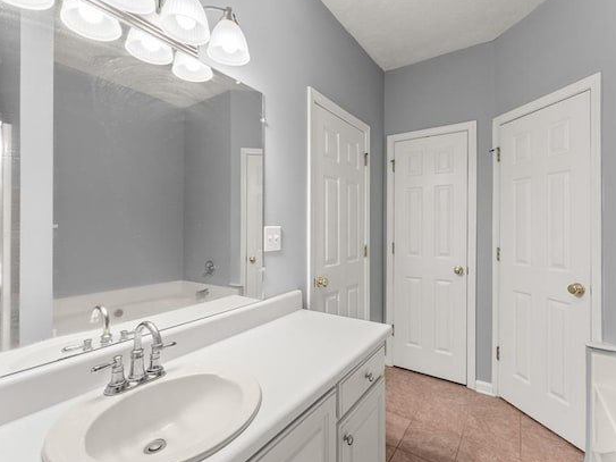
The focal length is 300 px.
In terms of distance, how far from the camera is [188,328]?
1.10m

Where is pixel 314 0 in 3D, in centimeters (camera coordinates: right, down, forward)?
(5, -141, 184)

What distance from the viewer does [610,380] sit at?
52.0 inches

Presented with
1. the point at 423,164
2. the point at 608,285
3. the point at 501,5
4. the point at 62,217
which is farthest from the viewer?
the point at 423,164

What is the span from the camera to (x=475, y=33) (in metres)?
2.14

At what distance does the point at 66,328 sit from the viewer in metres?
0.87

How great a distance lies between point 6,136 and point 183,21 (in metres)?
0.66

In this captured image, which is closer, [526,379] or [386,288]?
[526,379]

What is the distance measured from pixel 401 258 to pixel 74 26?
2.43 meters

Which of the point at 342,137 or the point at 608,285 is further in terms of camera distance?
the point at 342,137

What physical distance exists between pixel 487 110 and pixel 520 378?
6.33ft

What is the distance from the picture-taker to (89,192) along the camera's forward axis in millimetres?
915

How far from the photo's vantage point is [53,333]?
86 centimetres

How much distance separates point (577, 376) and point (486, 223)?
1069 millimetres

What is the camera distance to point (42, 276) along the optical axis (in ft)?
2.75

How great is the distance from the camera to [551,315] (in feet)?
5.92

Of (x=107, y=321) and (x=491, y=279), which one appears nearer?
(x=107, y=321)

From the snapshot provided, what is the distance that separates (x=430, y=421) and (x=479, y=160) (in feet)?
6.11

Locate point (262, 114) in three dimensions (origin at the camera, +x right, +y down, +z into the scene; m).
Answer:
(-0.21, -0.56, 1.47)

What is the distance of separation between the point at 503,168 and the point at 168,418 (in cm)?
239

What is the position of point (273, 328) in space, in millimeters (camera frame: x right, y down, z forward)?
(-145, 427, 1351)

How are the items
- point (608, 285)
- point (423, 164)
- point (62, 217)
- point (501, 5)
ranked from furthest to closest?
point (423, 164), point (501, 5), point (608, 285), point (62, 217)

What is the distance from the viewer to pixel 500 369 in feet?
7.07
